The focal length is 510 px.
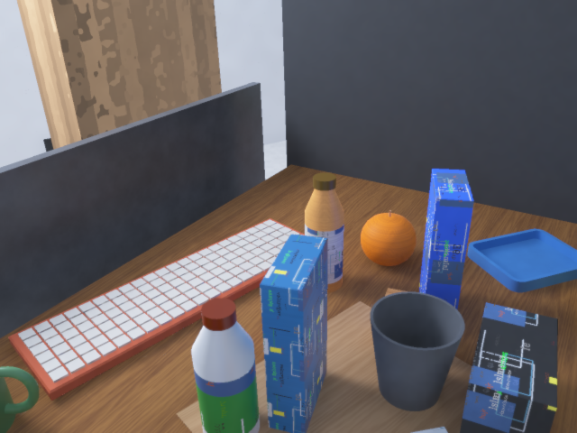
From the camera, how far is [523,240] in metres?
0.817

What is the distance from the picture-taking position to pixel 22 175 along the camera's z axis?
71.3cm

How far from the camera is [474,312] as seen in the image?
0.664 m

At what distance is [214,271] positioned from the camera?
29.05 inches

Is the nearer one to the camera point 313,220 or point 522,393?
point 522,393

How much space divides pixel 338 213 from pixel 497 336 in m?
0.248

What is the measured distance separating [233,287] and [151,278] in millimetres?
120

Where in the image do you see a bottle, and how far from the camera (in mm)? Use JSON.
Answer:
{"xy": [327, 225], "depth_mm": 663}

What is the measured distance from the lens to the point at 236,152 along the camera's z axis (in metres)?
1.118

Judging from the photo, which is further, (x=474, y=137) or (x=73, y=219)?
(x=474, y=137)

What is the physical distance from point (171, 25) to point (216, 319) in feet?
4.448

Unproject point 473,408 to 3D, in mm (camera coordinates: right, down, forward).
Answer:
(166, 172, 458)

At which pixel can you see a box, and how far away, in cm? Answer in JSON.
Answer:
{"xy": [513, 373], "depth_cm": 45.5}

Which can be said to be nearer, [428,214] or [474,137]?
[428,214]

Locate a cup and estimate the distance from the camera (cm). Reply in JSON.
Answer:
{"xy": [410, 366], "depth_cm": 48.3}

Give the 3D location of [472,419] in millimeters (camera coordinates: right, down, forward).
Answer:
(167, 185, 464)

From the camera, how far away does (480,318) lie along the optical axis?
0.652 meters

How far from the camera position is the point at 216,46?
1762 mm

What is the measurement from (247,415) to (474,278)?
411 millimetres

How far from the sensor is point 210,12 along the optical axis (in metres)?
1.699
